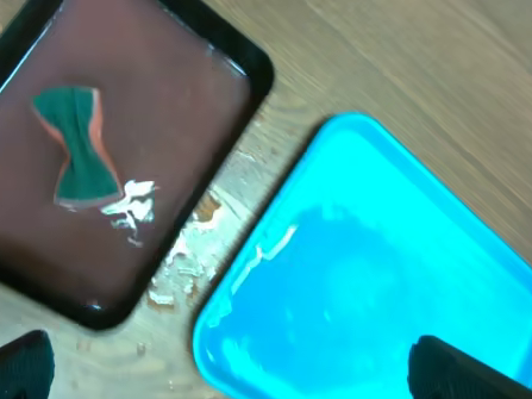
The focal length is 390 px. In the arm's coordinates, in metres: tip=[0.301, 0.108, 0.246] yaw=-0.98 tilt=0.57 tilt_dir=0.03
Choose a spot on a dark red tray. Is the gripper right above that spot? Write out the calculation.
Dark red tray: at (185, 108)
Where the gripper would land: (135, 257)
Error right in the picture ≈ 0.042 m
Error up in the picture ≈ 0.132 m
Picture right, in the arm's axes = (cos(yaw), sin(yaw)) = (cos(-0.98), sin(-0.98)) = (0.557, -0.830)
Picture up, in the arm's axes = (-sin(yaw), cos(yaw)) = (0.830, 0.557)
Move = error right × picture right + error up × picture up = 0.042 × (0.557, -0.830) + 0.132 × (0.830, 0.557) = (0.133, 0.039) m
Goal = tip + move = (0.301, 0.108) + (0.133, 0.039) = (0.434, 0.147) m
Distance to move = √(0.133² + 0.039²) = 0.139 m
Lined up (within 0.02 m)? 0.139 ≥ 0.02, so no
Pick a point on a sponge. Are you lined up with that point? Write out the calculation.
Sponge: at (77, 143)
Where the gripper would land: (135, 257)
Error right in the picture ≈ -0.047 m
Error up in the picture ≈ 0.090 m
Picture right, in the arm's axes = (cos(yaw), sin(yaw)) = (cos(-0.98), sin(-0.98)) = (0.557, -0.830)
Picture up, in the arm's axes = (-sin(yaw), cos(yaw)) = (0.830, 0.557)
Move = error right × picture right + error up × picture up = -0.047 × (0.557, -0.830) + 0.090 × (0.830, 0.557) = (0.049, 0.089) m
Goal = tip + move = (0.301, 0.108) + (0.049, 0.089) = (0.350, 0.197) m
Distance to move = √(0.049² + 0.089²) = 0.102 m
Lined up (within 0.02 m)? 0.102 ≥ 0.02, so no
